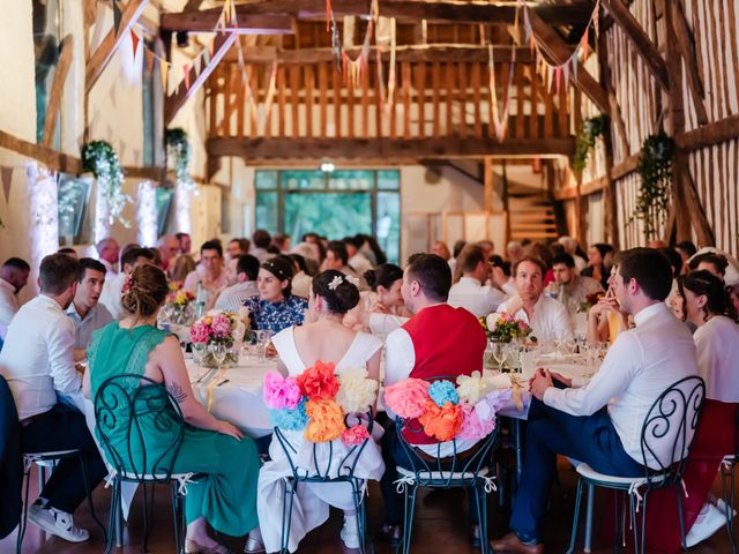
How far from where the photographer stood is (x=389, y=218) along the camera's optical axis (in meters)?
18.1

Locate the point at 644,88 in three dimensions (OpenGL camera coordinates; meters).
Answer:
(3.25, 2.23, -11.14)

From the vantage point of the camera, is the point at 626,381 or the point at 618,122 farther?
the point at 618,122

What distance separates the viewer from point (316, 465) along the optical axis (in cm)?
383

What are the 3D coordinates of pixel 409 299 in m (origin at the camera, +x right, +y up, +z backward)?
(0.18, -0.10, -4.22)

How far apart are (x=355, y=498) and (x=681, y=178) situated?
23.4 ft

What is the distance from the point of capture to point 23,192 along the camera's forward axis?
28.0ft

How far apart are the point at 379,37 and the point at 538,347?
12.0m

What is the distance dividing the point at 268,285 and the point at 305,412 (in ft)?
7.51

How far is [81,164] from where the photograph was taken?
10.2 m

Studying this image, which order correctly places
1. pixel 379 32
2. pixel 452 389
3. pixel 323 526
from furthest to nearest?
pixel 379 32
pixel 323 526
pixel 452 389

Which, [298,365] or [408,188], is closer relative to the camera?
[298,365]

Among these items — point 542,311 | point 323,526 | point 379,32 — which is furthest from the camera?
point 379,32

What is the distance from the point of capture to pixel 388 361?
4.07 metres

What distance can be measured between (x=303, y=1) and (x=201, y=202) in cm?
486

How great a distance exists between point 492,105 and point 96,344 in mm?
10125

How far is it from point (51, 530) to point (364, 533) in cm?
152

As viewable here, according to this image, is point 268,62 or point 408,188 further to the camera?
point 408,188

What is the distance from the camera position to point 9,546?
4.45 meters

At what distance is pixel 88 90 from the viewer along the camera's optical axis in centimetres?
1017

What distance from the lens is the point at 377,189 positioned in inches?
712

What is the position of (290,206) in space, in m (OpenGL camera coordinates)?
(-1.53, 1.37, -18.23)

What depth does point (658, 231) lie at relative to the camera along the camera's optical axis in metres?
10.9
